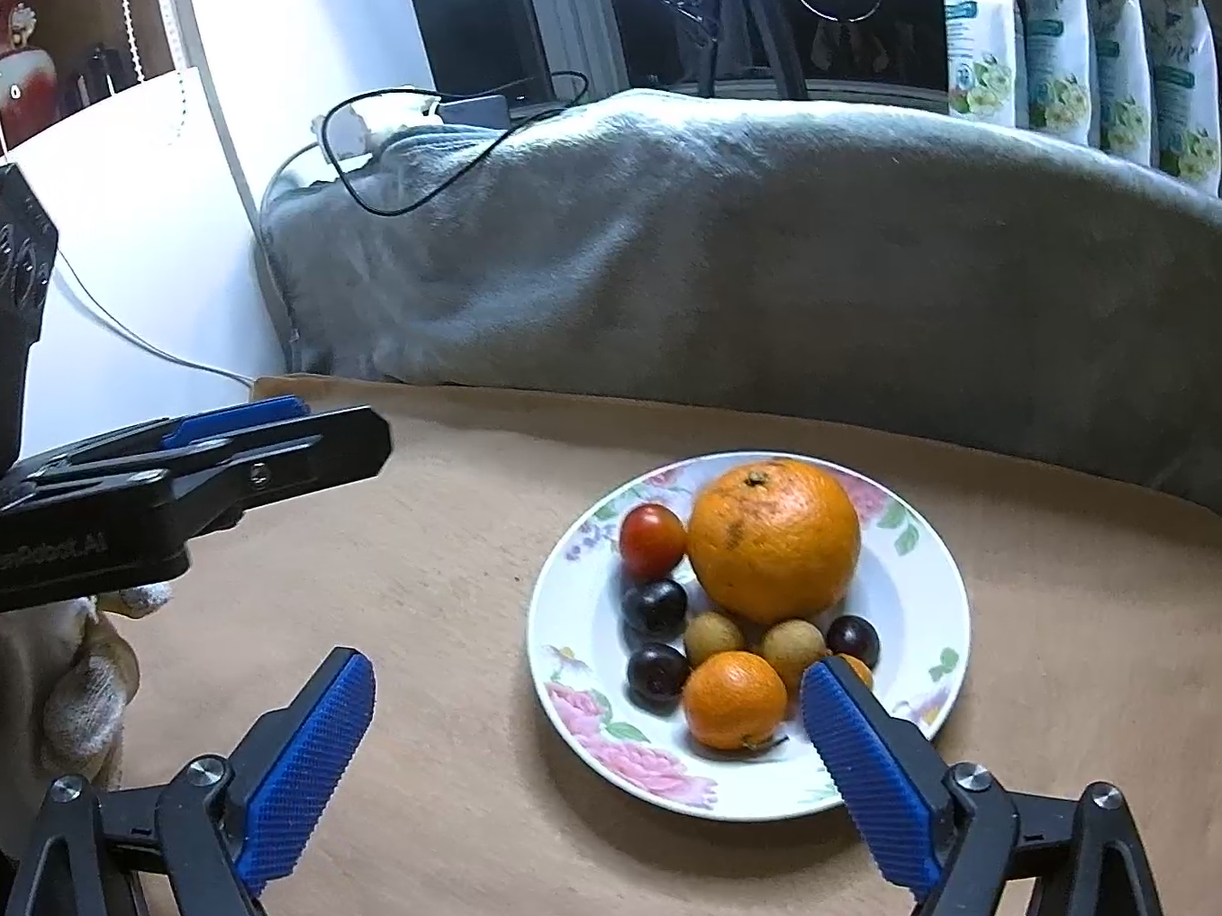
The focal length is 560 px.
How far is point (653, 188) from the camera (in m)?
0.245
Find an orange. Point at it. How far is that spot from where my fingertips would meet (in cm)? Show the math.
Where the fingertips would meet: pixel (588, 657), depth ≈ 12.9 cm
Orange: pixel (777, 526), depth ≈ 19.6 cm
Ahead = object depth − fingertip depth = 19.6 − 12.9 = 6.7 cm
Right of the fingertips ≈ 7.0 cm
Down from the fingertips ≈ -2.8 cm
Straight-line distance = √(ahead² + right² + down²) = √(6.7² + 7.0² + (-2.8)²) = 10.1 cm
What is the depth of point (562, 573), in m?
0.242
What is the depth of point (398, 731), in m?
0.226
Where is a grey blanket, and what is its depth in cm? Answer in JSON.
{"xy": [897, 270], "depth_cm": 21.8}
